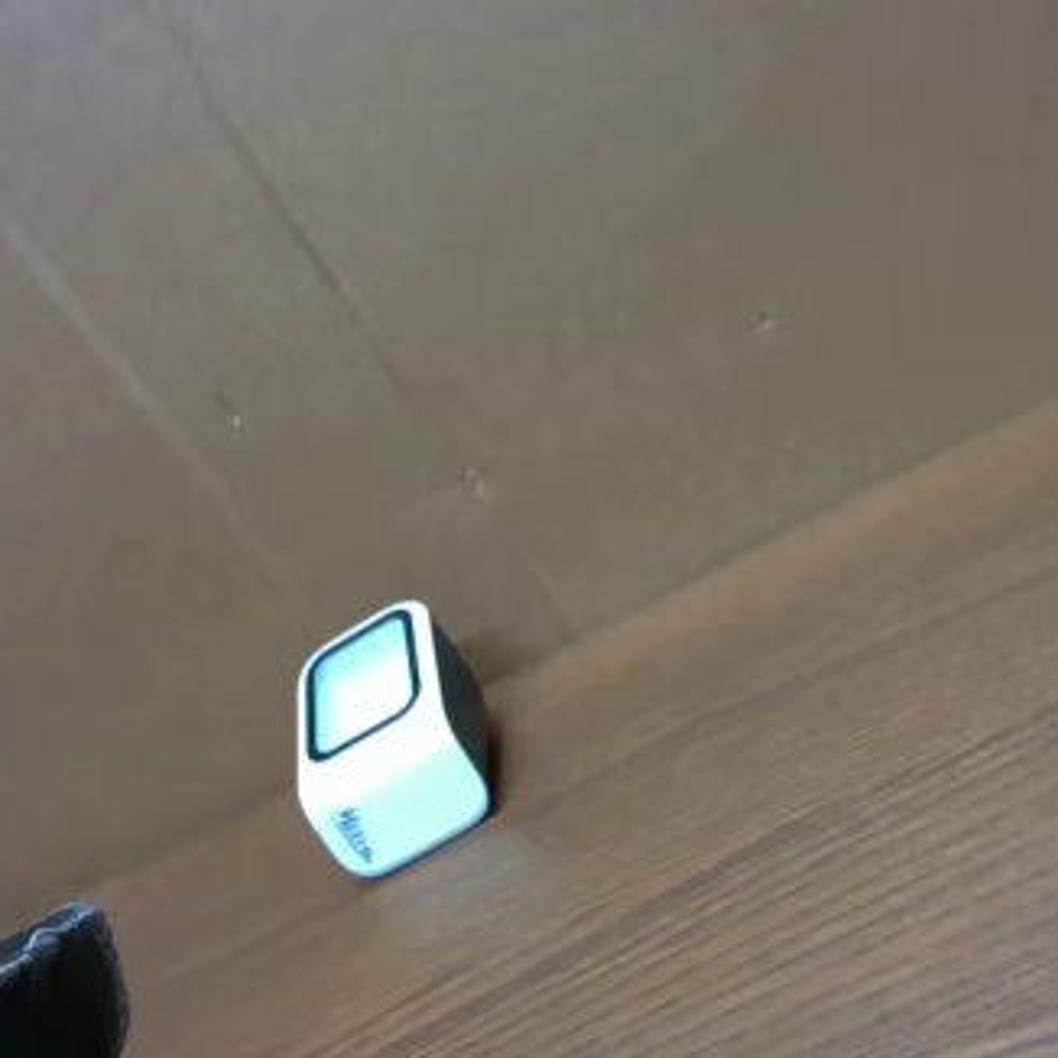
The white barcode scanner seen at x=397, y=793 measures 108mm across.
The white barcode scanner seen at x=397, y=793 lies at roughly 529mm from the camera.
